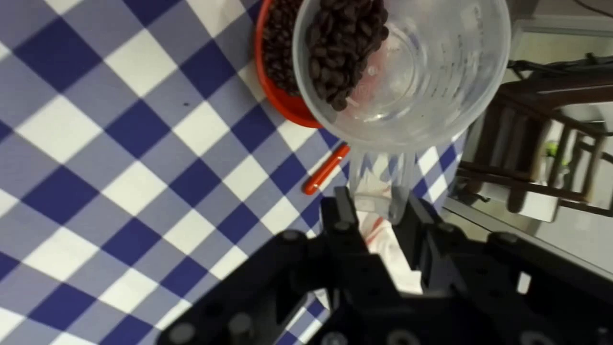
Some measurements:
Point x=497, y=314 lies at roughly 79 millimeters from the camera.
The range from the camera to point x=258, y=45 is 320 millimeters.
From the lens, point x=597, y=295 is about 95 millimeters away.
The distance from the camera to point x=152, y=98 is 314 millimeters.
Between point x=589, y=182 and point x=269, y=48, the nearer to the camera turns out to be point x=269, y=48.
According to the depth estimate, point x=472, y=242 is 126 millimeters from the camera.
